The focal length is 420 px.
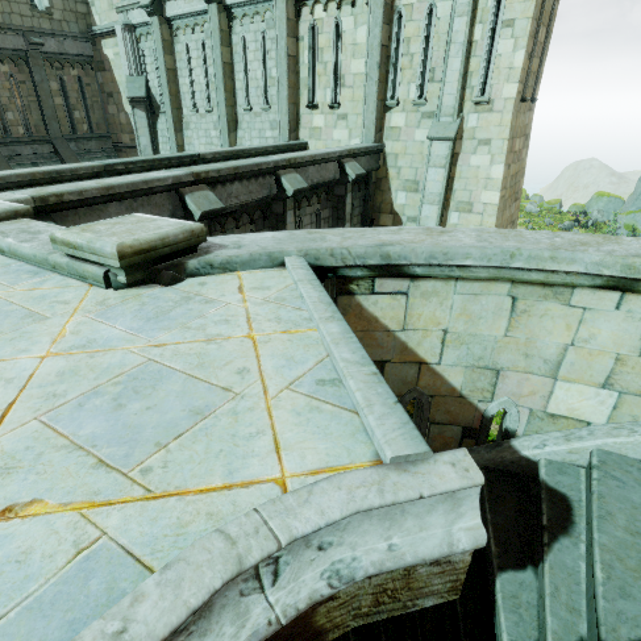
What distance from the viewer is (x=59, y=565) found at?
1.20 meters

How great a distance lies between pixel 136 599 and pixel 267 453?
719mm

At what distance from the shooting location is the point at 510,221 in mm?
16546

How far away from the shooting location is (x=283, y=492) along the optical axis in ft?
4.91

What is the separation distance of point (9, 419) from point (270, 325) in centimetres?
152

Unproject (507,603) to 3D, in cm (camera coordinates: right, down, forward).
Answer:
(144, 220, 317)

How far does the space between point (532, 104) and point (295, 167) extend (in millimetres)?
9350

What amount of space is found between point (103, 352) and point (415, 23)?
1542 centimetres

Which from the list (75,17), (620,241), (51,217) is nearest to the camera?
(620,241)

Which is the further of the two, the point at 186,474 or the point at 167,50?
the point at 167,50

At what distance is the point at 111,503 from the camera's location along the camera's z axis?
1.42 meters

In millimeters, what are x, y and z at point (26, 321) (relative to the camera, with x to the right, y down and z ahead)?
(-2045, 15, 2797)

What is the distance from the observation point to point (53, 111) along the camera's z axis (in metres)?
20.2

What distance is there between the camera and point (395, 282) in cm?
426

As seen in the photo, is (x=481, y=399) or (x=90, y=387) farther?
(x=481, y=399)

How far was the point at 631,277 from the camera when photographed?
3726mm

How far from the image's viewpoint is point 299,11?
1577 cm

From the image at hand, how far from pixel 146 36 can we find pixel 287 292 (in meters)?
22.0

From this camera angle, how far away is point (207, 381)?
2.17 metres

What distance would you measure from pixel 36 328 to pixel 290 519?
2358 mm

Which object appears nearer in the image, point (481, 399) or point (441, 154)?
point (481, 399)

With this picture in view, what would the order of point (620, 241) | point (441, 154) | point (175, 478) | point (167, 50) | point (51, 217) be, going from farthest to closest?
point (167, 50) > point (441, 154) > point (51, 217) > point (620, 241) > point (175, 478)

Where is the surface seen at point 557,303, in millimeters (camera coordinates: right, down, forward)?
(2192, -134, 4135)
